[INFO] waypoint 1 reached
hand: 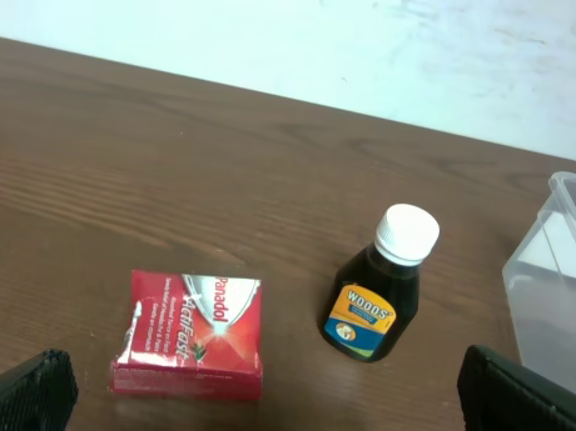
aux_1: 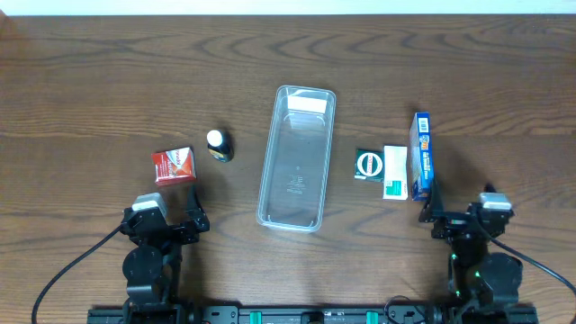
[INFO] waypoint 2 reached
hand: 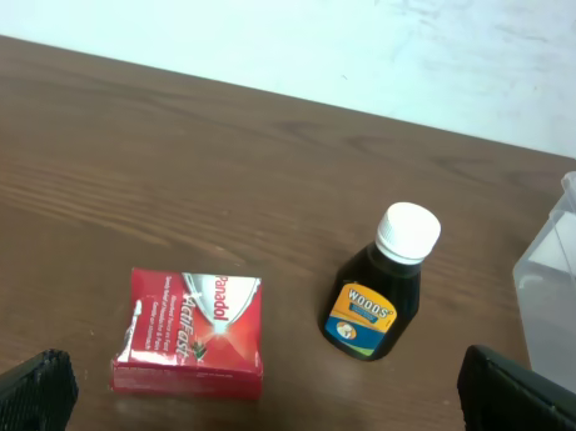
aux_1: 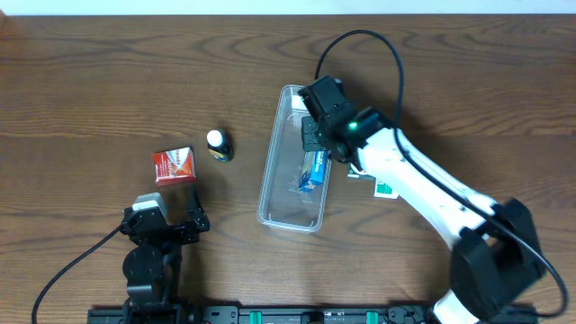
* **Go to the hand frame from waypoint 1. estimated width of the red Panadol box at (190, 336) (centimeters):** 7.7
